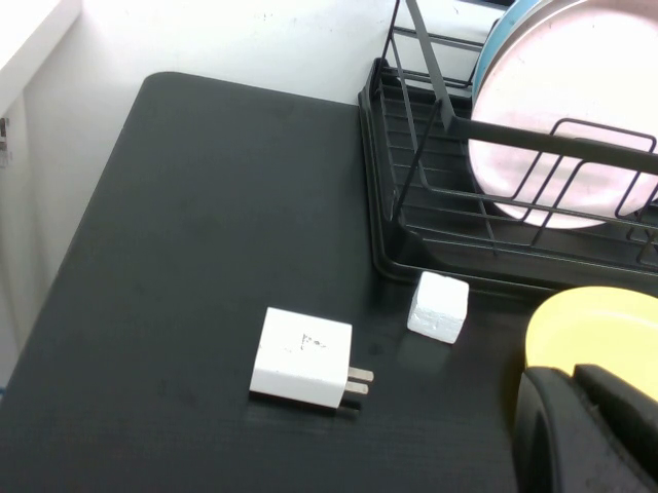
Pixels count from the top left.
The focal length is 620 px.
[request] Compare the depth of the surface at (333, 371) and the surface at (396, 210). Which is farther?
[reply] Of the surface at (333, 371) and the surface at (396, 210), the one farther from the camera is the surface at (396, 210).
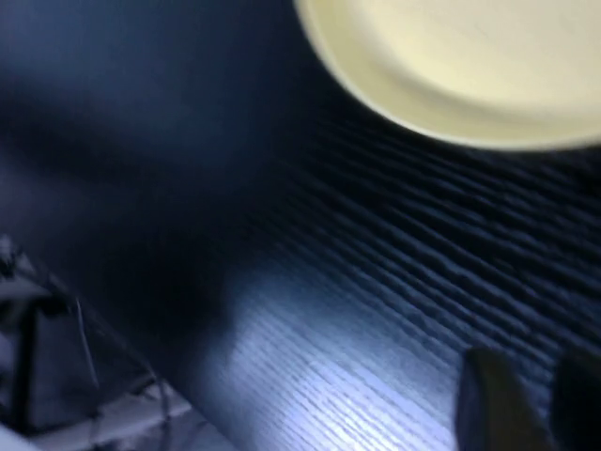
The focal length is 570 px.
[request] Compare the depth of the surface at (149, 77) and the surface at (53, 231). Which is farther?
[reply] Of the surface at (149, 77) and the surface at (53, 231), the one farther from the camera is the surface at (53, 231).
